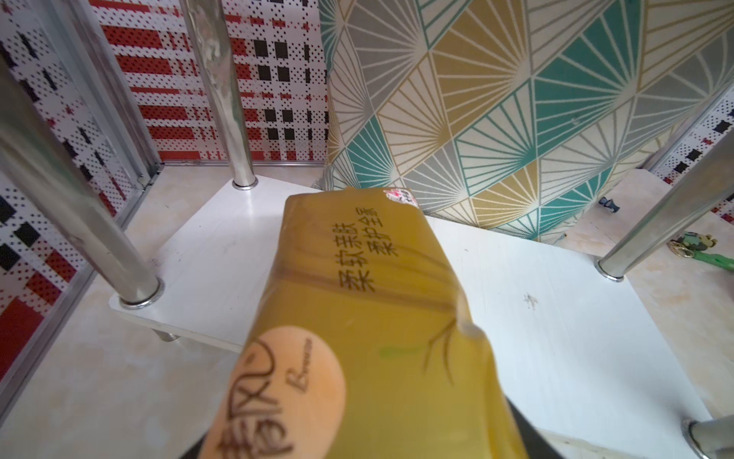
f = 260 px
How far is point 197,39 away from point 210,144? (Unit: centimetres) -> 29.9
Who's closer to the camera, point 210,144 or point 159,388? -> point 159,388
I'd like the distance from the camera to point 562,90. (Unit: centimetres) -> 20.2
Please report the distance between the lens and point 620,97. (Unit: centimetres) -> 20.1
